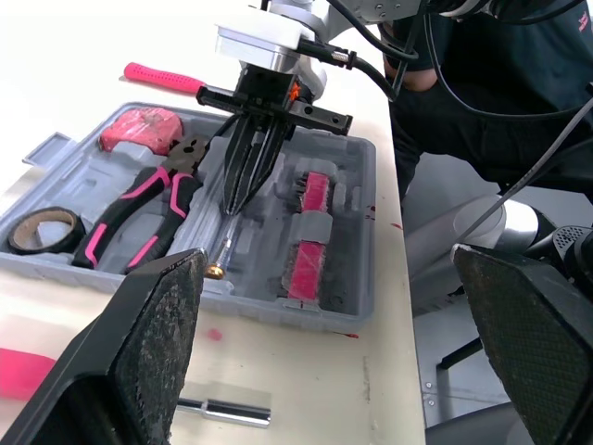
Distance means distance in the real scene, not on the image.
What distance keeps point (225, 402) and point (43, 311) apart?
118mm

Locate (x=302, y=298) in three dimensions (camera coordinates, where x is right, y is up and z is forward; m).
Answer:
(-0.001, -0.043, 0.214)

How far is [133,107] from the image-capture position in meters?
0.34

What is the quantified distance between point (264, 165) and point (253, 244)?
54 millimetres

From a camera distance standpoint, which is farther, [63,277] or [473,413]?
[473,413]

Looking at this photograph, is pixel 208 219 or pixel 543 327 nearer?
pixel 543 327

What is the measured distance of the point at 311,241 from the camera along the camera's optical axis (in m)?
0.24

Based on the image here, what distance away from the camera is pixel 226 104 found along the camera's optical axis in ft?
0.83

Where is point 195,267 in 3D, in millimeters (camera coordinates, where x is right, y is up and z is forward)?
(-28, -11, 93)

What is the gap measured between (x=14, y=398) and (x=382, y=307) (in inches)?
7.97

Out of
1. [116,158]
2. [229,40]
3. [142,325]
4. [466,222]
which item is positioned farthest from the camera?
[466,222]

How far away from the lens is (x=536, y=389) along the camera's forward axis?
0.227 ft

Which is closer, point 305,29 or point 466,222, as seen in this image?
point 305,29

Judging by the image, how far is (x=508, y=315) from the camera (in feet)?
0.25

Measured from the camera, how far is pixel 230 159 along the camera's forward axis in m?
0.26

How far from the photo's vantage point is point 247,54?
0.601 feet

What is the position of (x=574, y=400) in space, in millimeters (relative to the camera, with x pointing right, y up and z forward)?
(44, -29, 60)

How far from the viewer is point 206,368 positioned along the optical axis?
0.633 ft

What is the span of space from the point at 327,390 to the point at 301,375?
1.6 cm

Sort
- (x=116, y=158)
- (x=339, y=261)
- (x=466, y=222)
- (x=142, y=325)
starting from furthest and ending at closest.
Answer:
1. (x=466, y=222)
2. (x=116, y=158)
3. (x=339, y=261)
4. (x=142, y=325)

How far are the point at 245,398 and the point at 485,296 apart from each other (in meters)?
0.14

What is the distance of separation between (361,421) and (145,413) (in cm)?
15.1

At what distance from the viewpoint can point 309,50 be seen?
0.623 ft
